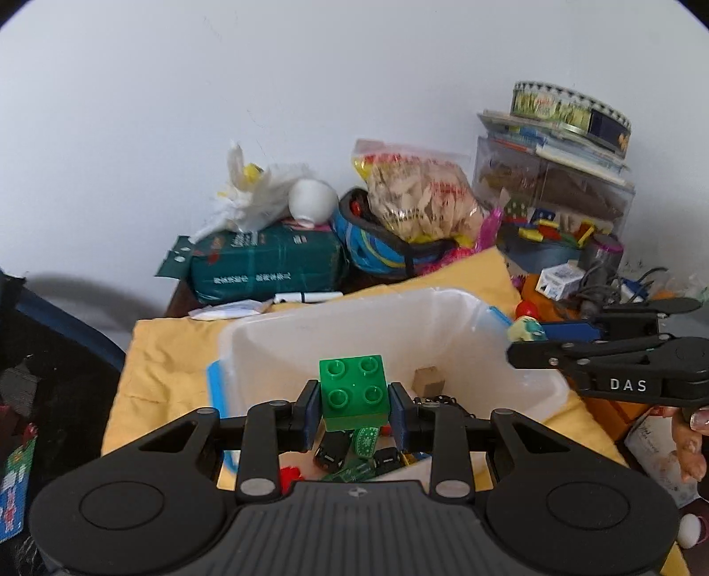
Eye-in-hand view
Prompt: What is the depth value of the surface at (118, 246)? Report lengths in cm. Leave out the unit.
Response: 60.2

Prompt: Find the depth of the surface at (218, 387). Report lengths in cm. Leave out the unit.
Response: 20.2

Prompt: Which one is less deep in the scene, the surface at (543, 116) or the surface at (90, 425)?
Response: surface at (543, 116)

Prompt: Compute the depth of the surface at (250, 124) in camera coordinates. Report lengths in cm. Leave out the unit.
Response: 53.4

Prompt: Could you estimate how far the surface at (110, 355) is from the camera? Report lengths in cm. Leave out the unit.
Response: 55.6

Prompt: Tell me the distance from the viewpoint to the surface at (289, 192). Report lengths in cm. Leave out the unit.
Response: 55.0

